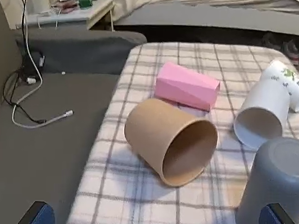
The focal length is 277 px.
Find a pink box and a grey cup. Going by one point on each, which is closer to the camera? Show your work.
Pink box: pixel (187, 90), depth: about 43.6 cm
Grey cup: pixel (281, 184), depth: about 20.7 cm
Depths: 20.7 < 43.6
Closer: grey cup
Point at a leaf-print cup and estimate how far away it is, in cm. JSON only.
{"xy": [290, 87], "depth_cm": 42.4}
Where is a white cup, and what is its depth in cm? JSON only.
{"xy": [261, 114], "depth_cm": 36.1}
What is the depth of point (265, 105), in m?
0.344
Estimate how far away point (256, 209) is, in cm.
23.8
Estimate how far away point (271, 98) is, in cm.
36.2
